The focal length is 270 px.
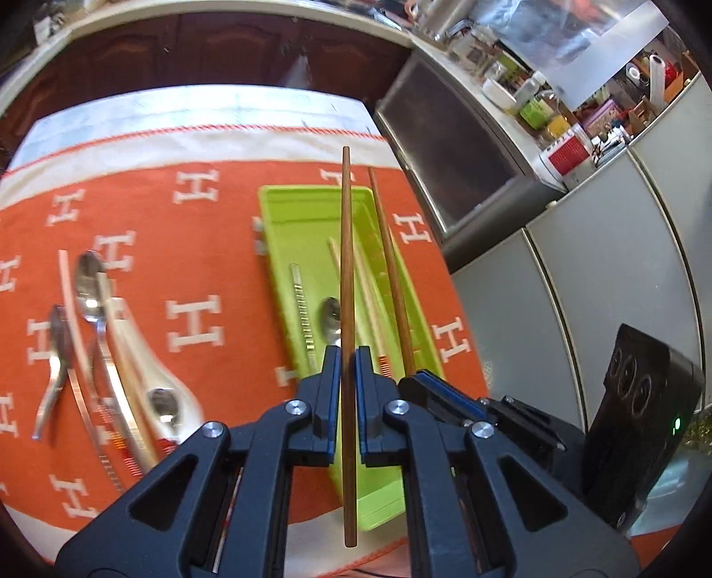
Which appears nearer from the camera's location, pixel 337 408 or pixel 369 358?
pixel 337 408

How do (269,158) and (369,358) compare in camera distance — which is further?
(269,158)

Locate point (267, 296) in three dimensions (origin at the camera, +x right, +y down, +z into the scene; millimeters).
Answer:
(-73, 16, 239)

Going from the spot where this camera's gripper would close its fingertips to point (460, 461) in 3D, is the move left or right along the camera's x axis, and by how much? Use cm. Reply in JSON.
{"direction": "right", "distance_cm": 3.4}

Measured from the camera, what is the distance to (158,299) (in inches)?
7.72

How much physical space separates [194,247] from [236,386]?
0.434 feet

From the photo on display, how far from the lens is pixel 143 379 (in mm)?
155

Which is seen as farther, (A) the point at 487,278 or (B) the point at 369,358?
(A) the point at 487,278

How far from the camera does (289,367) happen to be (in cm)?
22.1

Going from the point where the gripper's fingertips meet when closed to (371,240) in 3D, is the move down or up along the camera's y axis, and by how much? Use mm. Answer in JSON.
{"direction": "up", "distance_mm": 76}

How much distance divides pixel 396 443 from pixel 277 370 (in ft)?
0.55

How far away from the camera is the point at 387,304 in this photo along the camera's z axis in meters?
0.27

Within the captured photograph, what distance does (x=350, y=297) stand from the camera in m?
0.14

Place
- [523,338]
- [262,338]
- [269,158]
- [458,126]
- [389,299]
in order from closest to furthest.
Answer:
[262,338], [389,299], [269,158], [523,338], [458,126]

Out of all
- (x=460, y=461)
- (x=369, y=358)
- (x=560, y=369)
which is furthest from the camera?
(x=560, y=369)

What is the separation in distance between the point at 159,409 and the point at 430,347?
0.23 metres

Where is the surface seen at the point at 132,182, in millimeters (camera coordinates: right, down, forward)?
(-241, -109, 220)

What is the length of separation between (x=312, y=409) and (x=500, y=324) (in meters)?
0.68

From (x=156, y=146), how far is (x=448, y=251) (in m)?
0.75

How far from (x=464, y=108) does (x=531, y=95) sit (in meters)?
0.27

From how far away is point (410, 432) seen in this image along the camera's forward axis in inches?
2.68

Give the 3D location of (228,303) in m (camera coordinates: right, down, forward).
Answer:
(-0.105, 0.021, 0.222)

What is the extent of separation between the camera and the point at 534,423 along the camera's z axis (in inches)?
4.76

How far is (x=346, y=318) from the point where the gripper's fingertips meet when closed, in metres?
0.02

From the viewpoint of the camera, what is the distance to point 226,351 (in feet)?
0.67

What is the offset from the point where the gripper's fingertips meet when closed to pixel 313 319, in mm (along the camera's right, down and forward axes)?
(-32, 1, 114)

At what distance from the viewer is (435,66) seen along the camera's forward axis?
601 millimetres
